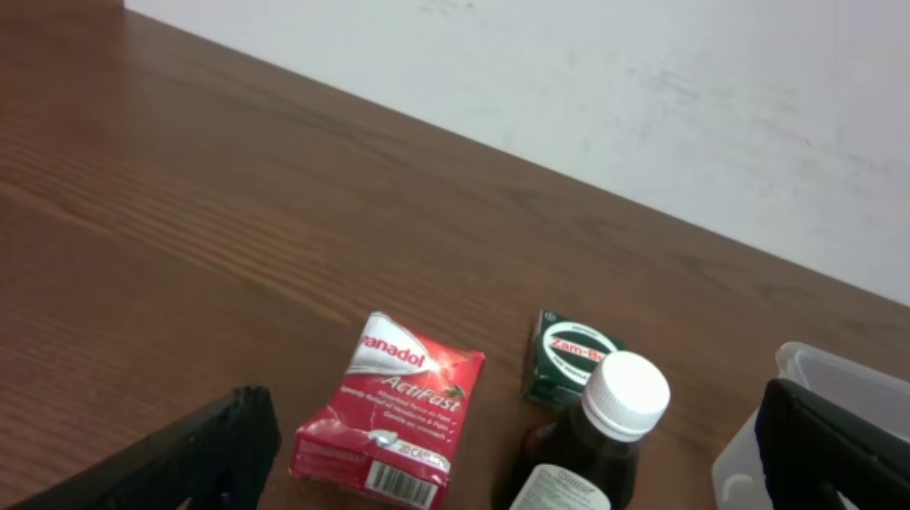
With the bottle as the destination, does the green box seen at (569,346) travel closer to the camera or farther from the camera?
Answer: closer
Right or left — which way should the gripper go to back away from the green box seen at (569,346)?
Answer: left
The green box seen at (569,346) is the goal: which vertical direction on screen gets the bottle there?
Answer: up
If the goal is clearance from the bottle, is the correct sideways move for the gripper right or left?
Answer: left
